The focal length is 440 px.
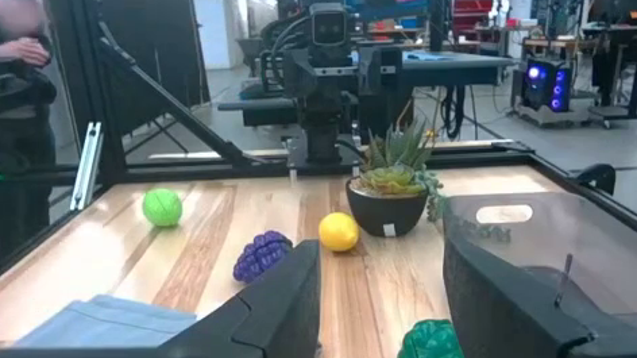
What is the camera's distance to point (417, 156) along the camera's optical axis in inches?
21.41

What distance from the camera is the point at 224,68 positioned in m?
4.57

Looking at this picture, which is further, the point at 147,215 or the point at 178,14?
the point at 178,14

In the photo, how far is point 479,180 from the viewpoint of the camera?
2.294 feet

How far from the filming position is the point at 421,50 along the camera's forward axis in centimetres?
143.5

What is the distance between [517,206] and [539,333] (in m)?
0.41

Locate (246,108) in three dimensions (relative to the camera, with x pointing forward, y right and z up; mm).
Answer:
(1092, -176, 173)

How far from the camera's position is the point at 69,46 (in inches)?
27.16

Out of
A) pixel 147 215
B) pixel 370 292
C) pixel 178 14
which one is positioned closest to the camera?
pixel 370 292

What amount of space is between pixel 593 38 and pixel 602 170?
4.46 m

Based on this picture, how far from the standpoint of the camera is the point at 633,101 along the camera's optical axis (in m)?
4.14

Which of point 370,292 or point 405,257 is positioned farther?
point 405,257

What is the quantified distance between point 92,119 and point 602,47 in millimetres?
4826

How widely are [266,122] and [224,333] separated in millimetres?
1070

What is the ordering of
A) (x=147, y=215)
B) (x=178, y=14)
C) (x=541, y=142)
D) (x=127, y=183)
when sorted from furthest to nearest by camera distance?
1. (x=178, y=14)
2. (x=541, y=142)
3. (x=127, y=183)
4. (x=147, y=215)

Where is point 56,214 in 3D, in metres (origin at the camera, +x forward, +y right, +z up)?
(0.670, -0.389, -0.052)

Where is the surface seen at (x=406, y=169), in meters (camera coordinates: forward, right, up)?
(0.524, 0.107, 0.011)

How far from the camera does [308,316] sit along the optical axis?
0.08 meters

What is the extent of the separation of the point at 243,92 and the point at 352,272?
2.586 ft

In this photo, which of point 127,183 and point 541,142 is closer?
point 127,183

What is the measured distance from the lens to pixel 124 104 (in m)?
0.78

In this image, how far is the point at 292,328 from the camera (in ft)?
0.23

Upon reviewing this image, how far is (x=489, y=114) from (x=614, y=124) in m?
1.26
